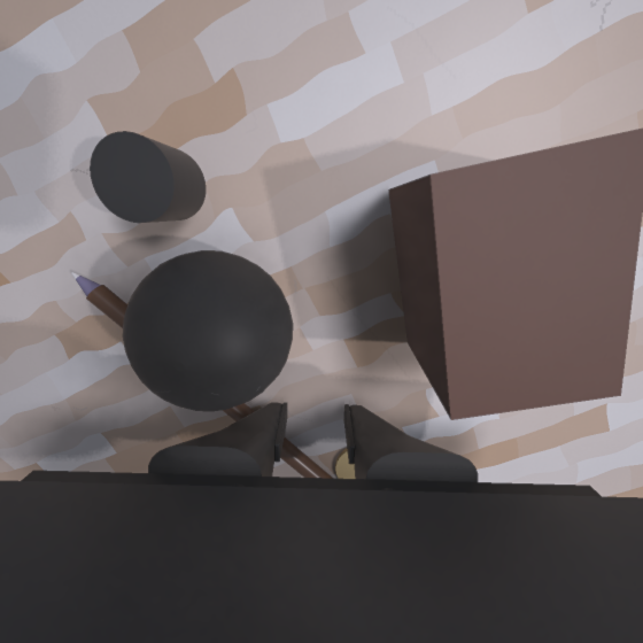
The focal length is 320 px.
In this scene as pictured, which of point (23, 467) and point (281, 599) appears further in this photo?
point (23, 467)

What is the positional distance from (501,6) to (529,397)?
0.099m

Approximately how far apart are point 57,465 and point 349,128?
0.576 feet

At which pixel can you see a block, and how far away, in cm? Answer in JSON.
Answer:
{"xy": [523, 274], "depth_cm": 6.1}

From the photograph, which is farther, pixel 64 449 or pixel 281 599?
pixel 64 449

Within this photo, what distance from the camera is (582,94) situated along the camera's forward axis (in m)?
0.088

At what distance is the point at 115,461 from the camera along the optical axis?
136 mm

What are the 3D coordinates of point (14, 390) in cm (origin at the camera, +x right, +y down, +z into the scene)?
(-12.1, 2.7, 12.6)

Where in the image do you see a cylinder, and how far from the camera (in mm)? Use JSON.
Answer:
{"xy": [146, 179], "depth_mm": 79}

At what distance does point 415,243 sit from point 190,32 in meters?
0.084

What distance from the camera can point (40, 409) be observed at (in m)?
0.128

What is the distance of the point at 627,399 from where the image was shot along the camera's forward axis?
119mm

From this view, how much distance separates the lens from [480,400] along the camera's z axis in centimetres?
7.0

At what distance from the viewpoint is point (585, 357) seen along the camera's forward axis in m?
0.066

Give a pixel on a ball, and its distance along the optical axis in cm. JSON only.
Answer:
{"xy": [208, 331], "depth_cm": 6.9}

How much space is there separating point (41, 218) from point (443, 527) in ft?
0.467

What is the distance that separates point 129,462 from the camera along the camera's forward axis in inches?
5.35

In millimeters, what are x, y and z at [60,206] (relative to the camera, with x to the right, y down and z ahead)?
(-84, -37, 102)

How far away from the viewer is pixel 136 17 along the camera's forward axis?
0.281 ft
